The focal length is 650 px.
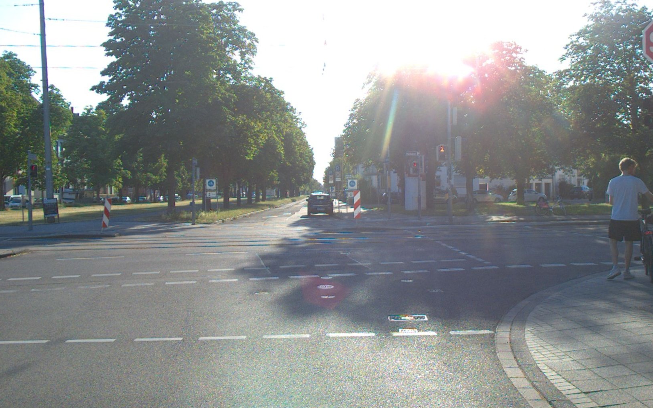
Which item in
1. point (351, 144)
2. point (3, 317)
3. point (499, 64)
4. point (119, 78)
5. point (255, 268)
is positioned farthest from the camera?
point (351, 144)

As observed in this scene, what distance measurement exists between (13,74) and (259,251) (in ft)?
197

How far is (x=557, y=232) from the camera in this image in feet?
64.8

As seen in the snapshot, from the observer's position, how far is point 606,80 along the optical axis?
117 feet

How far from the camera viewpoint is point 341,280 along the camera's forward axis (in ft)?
36.6

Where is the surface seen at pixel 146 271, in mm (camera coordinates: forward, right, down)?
(12882, -3535, 1260)

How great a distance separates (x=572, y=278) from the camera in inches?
436

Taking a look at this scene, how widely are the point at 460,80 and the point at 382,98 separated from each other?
47.2 ft

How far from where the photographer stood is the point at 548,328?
7.17 m

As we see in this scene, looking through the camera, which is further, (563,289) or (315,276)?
(315,276)

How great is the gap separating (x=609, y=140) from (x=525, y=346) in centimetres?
2918

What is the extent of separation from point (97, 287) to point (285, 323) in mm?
4605

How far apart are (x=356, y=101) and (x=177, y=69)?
2279 cm

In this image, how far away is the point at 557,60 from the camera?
37678 millimetres

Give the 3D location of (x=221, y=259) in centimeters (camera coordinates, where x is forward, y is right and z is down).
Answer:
(1449, -234, 118)

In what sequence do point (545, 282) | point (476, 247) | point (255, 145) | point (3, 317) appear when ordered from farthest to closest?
point (255, 145), point (476, 247), point (545, 282), point (3, 317)

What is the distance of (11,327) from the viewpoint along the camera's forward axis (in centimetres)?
783

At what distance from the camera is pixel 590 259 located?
42.9 ft

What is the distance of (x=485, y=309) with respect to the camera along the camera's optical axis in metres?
8.44

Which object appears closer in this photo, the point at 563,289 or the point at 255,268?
the point at 563,289

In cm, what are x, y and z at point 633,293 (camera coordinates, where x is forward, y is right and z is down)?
(868, 420, 117)

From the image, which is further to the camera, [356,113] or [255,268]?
[356,113]

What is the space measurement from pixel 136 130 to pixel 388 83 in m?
17.8
